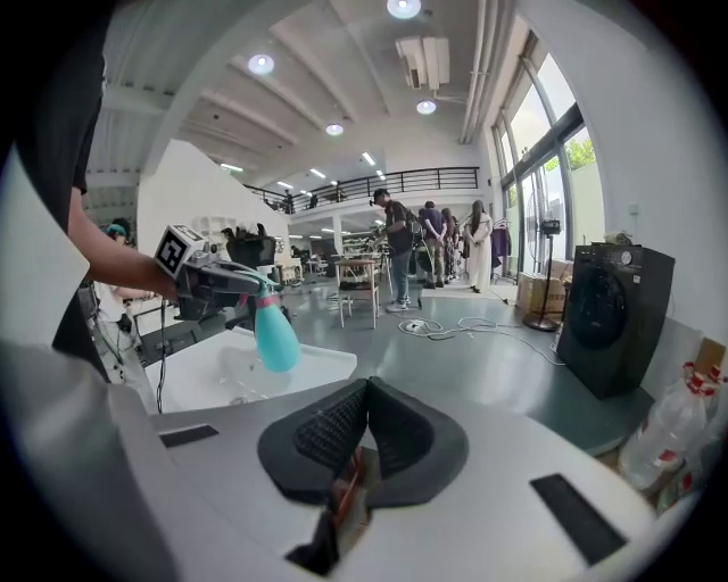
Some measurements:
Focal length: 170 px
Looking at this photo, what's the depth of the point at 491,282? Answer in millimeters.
It's 3712 millimeters away.
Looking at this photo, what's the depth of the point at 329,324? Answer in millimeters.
It's 1994 millimeters away.
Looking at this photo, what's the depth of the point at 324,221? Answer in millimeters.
It's 6881 millimeters away.
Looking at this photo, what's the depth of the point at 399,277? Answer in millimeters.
It's 2182 millimeters away.
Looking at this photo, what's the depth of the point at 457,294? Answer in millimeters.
It's 2872 millimeters away.
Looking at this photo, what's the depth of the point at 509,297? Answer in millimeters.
It's 2504 millimeters away.
